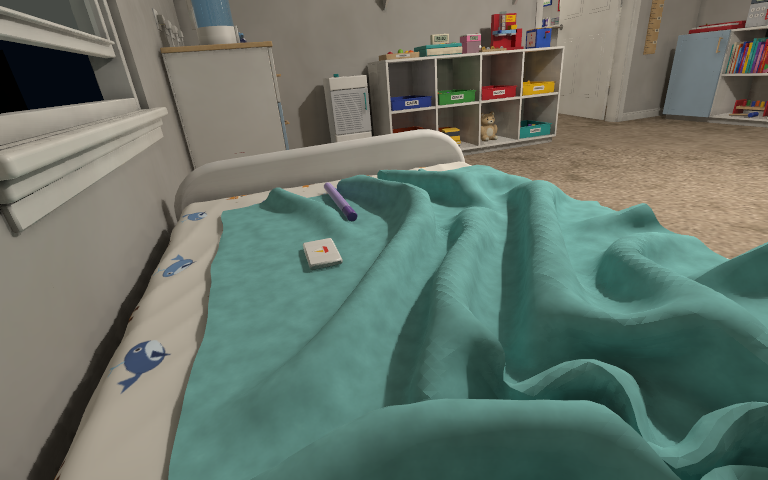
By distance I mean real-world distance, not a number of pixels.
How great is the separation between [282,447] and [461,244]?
1.256ft

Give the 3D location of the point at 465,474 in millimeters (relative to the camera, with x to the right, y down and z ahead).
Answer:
(61, 177, 289)

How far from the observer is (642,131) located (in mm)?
3320

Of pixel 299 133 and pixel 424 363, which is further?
pixel 299 133

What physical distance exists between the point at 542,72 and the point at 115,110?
310.2cm

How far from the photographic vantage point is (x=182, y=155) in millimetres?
1705

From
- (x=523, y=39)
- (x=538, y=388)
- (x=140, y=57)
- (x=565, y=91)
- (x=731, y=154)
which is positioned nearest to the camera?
(x=538, y=388)

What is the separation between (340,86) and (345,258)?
2.21 metres

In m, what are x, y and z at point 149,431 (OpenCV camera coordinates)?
(-0.246, 0.201, 0.402)

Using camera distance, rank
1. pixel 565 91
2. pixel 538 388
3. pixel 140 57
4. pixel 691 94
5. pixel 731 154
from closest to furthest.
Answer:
pixel 538 388, pixel 140 57, pixel 731 154, pixel 691 94, pixel 565 91

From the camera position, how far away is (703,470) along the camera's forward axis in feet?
0.91

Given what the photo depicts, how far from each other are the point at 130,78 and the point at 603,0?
4.23 m

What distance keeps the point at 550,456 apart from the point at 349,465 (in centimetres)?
14.9

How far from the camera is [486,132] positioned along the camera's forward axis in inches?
122.49

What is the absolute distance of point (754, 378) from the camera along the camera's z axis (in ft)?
1.09

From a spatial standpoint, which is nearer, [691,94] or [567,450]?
[567,450]

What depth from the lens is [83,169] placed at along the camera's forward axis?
710 millimetres

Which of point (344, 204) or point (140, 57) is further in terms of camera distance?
point (140, 57)

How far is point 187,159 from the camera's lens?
180.2 centimetres

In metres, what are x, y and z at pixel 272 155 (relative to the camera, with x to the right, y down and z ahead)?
(-0.365, -0.276, 1.254)

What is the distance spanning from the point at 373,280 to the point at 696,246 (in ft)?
1.81

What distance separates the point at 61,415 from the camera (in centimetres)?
52.4

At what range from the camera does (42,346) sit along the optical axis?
0.51 meters
